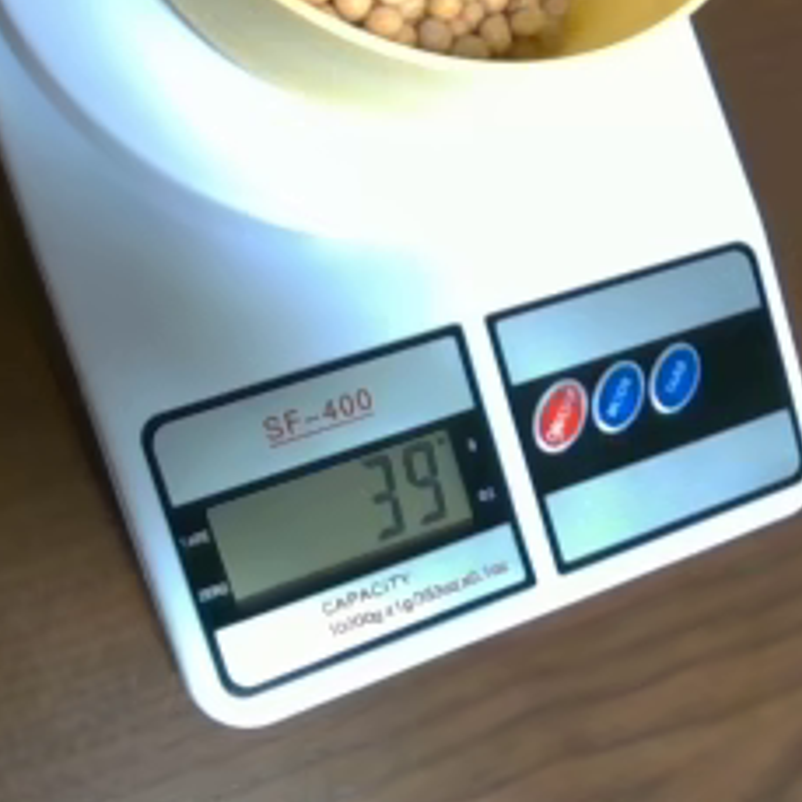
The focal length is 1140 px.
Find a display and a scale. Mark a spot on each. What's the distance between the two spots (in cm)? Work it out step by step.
Display: at (372, 502), depth: about 22.3 cm
Scale: at (425, 320), depth: about 22.6 cm
Gap across the image: about 3.8 cm
Depth gap = 22.6 - 22.3 = 0.3 cm
Distance = sqrt(gap across the image^2 + depth gap^2) = sqrt(3.8^2 + 0.3^2) = 3.8 cm
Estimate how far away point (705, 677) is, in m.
0.261
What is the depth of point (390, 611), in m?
0.224
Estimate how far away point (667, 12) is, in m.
0.182
